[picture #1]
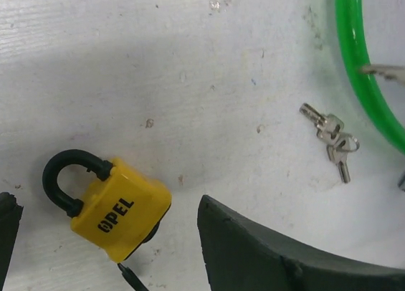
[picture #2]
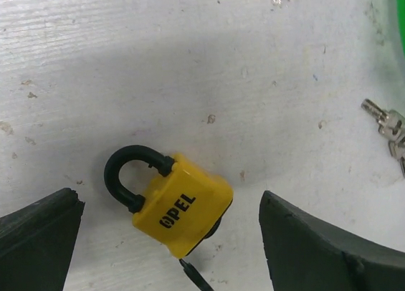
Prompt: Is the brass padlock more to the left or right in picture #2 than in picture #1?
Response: Right

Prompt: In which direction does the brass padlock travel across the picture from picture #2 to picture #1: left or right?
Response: Left

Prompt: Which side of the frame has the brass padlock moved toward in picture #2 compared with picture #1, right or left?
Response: Right

